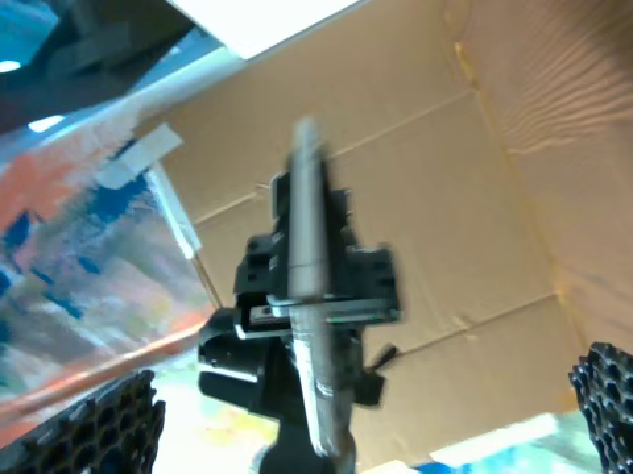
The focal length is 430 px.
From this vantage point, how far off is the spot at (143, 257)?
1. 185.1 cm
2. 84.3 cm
2. 84.3 cm

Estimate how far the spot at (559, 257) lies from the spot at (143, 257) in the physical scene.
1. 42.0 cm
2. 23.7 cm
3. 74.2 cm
3. 74.2 cm

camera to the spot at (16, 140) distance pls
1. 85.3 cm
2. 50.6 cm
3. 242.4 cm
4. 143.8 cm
1. 85.3 cm

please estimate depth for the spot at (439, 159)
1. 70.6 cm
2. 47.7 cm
1. 70.6 cm

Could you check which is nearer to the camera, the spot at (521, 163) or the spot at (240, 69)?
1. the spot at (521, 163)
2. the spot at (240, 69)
1. the spot at (521, 163)

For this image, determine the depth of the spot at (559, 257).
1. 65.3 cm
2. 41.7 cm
1. 65.3 cm

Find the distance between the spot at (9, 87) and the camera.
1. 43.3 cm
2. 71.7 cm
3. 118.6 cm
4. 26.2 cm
2. 71.7 cm

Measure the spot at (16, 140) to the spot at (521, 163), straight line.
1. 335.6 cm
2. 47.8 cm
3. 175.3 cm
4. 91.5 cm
4. 91.5 cm

